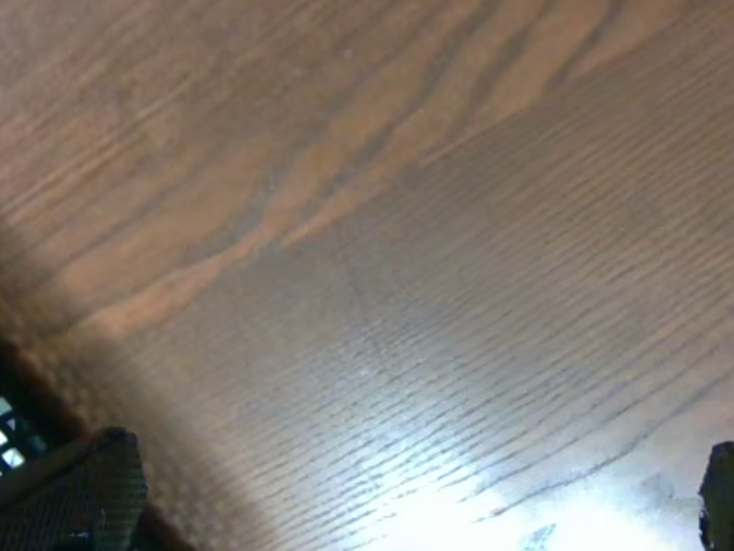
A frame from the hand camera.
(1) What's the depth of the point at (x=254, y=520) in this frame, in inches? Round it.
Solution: Approximately 12in.
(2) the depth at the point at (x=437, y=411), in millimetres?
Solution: The camera is 286mm from the point at (x=437, y=411).
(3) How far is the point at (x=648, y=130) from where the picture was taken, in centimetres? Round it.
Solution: Close to 25cm.
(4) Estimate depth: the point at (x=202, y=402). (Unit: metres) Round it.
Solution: Looks like 0.30m.
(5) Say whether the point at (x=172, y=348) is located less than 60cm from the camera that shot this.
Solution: yep
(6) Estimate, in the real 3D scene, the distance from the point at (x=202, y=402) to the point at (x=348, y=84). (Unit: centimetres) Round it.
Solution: It's about 17cm.
